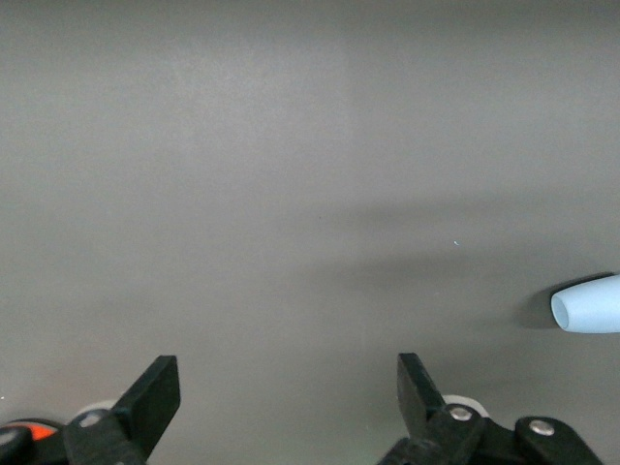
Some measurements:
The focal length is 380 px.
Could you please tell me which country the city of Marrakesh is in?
Marrakesh is in Morocco.
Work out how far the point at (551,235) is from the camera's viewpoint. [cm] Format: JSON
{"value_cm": 51.7}
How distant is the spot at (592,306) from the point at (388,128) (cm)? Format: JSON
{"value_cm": 34.8}
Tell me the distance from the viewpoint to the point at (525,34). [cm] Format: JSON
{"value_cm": 45.3}
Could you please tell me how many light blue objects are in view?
There is one light blue object in view.
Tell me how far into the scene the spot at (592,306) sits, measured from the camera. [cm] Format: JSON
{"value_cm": 47.8}
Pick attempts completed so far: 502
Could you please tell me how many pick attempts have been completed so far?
So far, 502 pick attempts have been completed.
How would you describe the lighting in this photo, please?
Dim and soft, with faint shadows.
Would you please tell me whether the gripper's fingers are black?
Yes, the gripper's fingers are black.
